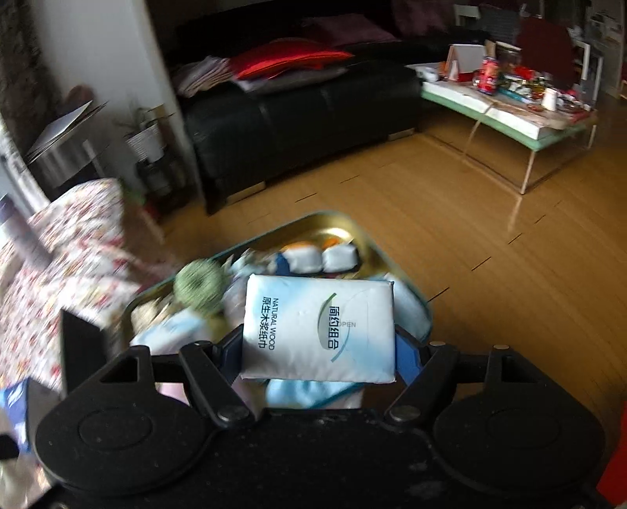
Would the white tissue packet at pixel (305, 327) turn out too wide for fingers spreading to 18 mm? (Y/N) Answer: Y.
Regarding the picture, is the white tissue packet down or up from the gold tray at pixel (316, 227)? Answer: Down.
If the gold tray at pixel (316, 227) were pushed to the white tissue packet, would it move closer to the viewer or farther from the viewer? Answer: Closer.
